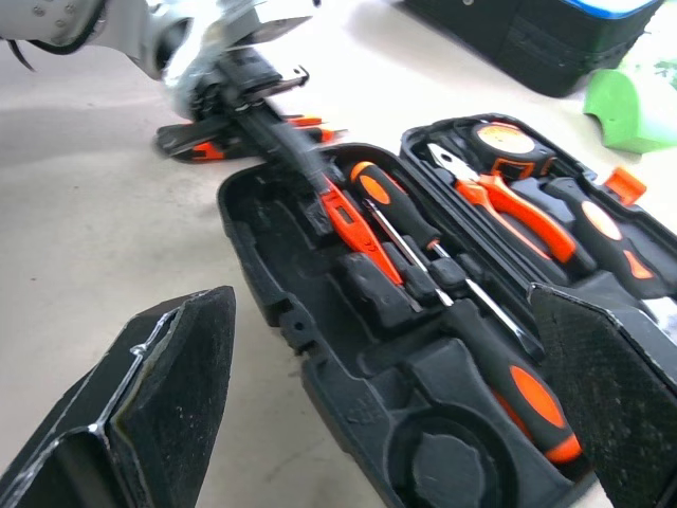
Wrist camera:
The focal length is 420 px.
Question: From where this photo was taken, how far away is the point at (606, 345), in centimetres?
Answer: 7.0cm

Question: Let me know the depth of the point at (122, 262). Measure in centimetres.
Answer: 24.8cm

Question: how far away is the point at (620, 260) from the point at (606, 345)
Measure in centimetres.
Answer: 24.7cm

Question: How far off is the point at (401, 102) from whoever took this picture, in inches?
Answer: 16.3in

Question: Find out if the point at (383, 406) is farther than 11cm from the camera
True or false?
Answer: True

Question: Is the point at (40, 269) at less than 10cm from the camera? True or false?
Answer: False

